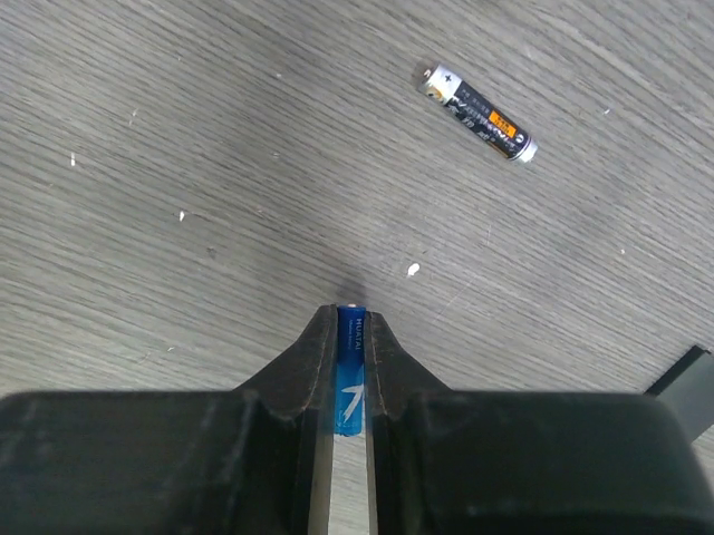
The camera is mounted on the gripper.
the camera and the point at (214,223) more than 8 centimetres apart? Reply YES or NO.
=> YES.
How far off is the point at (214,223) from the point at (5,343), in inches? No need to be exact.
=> 3 inches.
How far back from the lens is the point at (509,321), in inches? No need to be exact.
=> 7 inches.
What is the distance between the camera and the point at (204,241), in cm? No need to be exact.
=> 14 centimetres.
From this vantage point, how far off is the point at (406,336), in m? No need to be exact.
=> 0.17 metres.
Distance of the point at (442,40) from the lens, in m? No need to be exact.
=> 0.13 metres.
